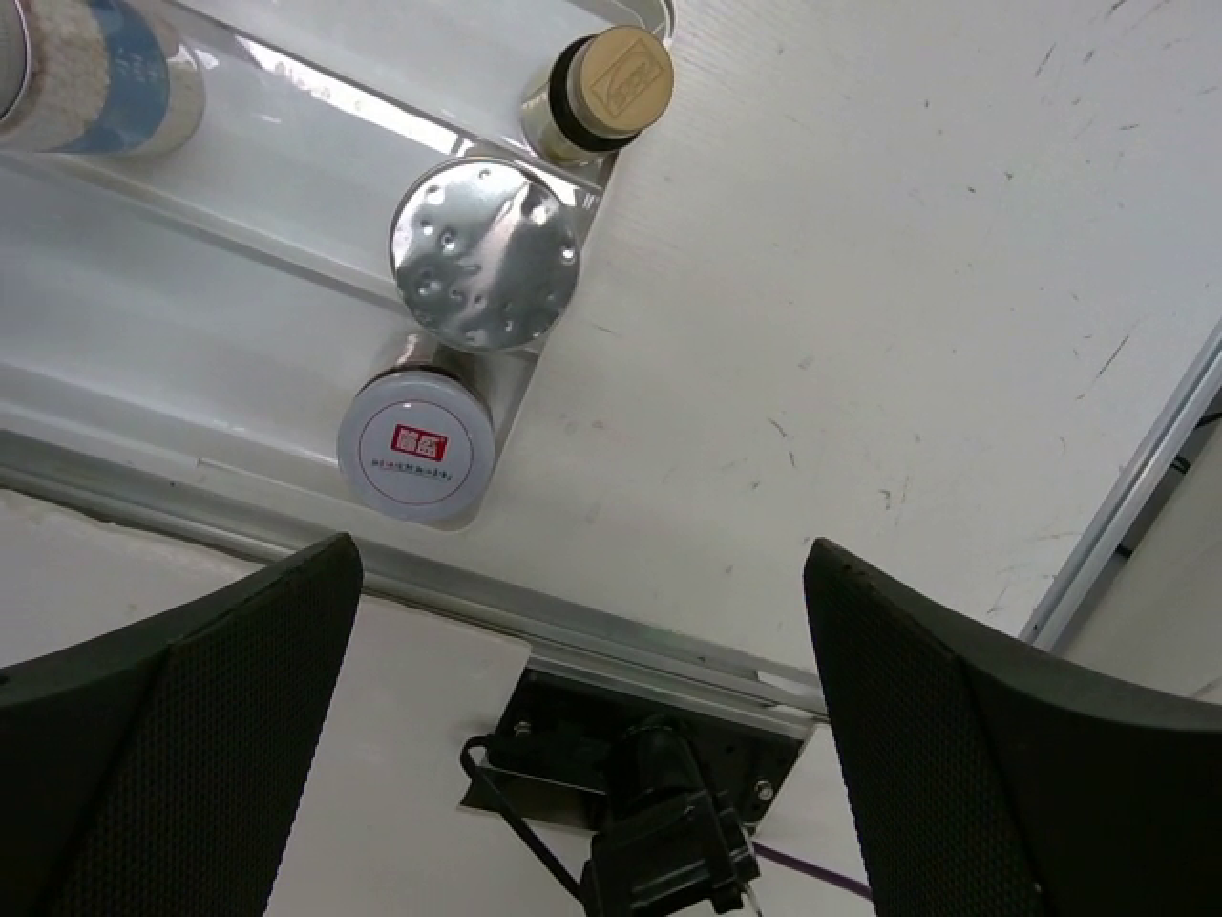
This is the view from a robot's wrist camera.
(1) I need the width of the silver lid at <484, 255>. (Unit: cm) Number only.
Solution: 5.5
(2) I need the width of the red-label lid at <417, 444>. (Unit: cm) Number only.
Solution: 6.0
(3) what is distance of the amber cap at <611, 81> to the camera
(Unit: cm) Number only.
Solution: 20.9
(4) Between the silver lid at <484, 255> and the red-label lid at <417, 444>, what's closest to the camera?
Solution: silver lid
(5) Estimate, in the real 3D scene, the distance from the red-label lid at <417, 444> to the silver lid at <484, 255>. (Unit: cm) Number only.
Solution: 10.0
